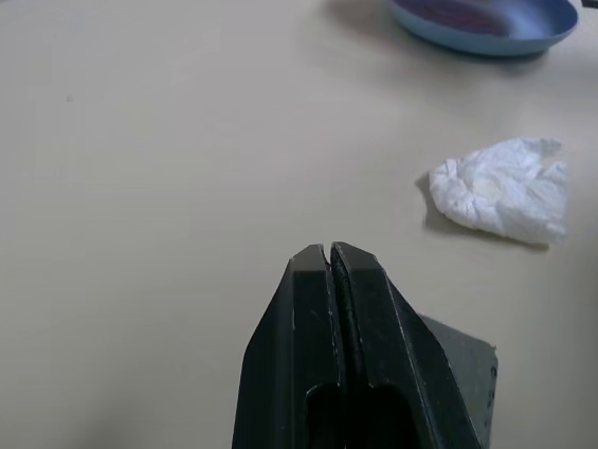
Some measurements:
I want to know how far point (473,357) is from the camera.
1. 76 millimeters
2. 39 millimeters
3. 145 millimeters
4. 280 millimeters
-> 3. 145 millimeters
I want to know how far point (446,186) is from the camera.
1. 1143 millimeters
2. 244 millimeters
3. 2474 millimeters
4. 528 millimeters
-> 2. 244 millimeters
I want to know how far point (569,256) is from the camera.
1. 125 millimeters
2. 228 millimeters
3. 417 millimeters
4. 762 millimeters
-> 2. 228 millimeters
I want to know how far point (555,61) is from the camera.
1. 210 millimeters
2. 378 millimeters
-> 2. 378 millimeters
I want to know how far point (379,352) is from the camera.
1. 61 millimeters
2. 43 millimeters
-> 1. 61 millimeters
